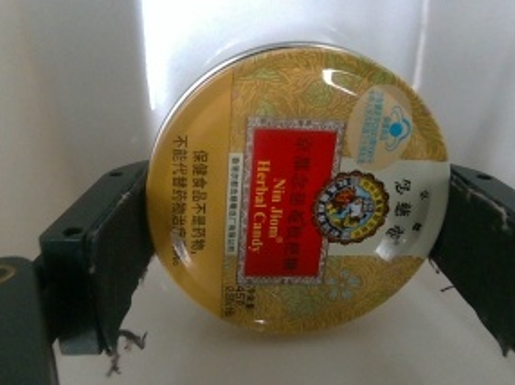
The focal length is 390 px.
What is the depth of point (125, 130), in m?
0.12
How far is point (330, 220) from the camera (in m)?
0.09
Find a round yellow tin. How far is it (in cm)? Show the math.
Location: (299, 173)
Edges: (148, 188), (447, 188)
Size in pixels = 447 - 148 = 299 px
True size ≈ 6.7 cm
Distance from the camera = focal length * true size / size in pixels = 390 * 6.7 / 299 = 8.7 cm
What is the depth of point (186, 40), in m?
0.11
